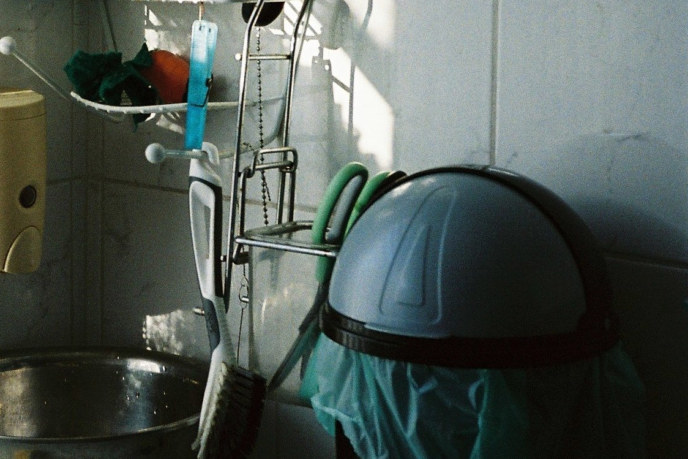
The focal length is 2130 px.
Quick one: pixel (x=123, y=256) or the stainless steel bowl, which is farther out from the camera? Answer in JSON.
Answer:
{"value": "pixel (x=123, y=256)"}
Ranking pixel (x=33, y=12) and the grey dome lid of trash can at pixel (x=472, y=275) by distance from the camera, which comes out farther? Answer in JSON.
Answer:
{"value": "pixel (x=33, y=12)"}
What is the distance between the camera and pixel (x=299, y=94) in metres? Answer in JSON.
Answer:
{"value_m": 1.73}
How far apart, point to point, are the stainless steel bowl at pixel (x=61, y=445) and the grey dome lid of trash can at pixel (x=472, y=275) in metres? Answer in JSON.
Answer:
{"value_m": 0.35}
How far back from the lens is the hanging wire shower caddy in metres? Answer in JSON.
Answer:
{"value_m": 1.66}
Tell me the distance from the viewpoint to the trash can at pixel (x=479, y=423). Answer in metres. Answer in JSON.
Answer:
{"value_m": 1.40}
Can you tell how far the scrub brush is from the camera in metres? Answer in JSON.
Answer:
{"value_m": 1.61}
Distance of pixel (x=306, y=182) from the lens in metres? Answer in JSON.
Answer:
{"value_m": 1.74}
